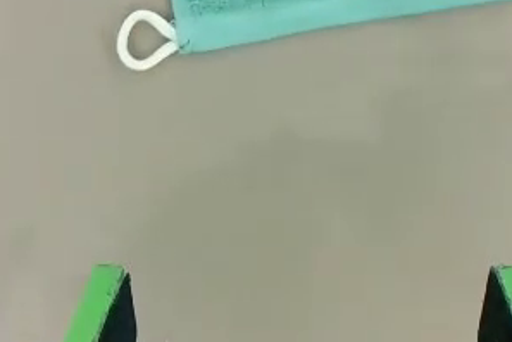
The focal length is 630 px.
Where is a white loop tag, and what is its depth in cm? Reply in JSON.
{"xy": [140, 64], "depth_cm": 30.4}
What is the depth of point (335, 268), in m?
0.363
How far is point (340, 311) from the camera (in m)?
0.373
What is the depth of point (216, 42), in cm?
31.0
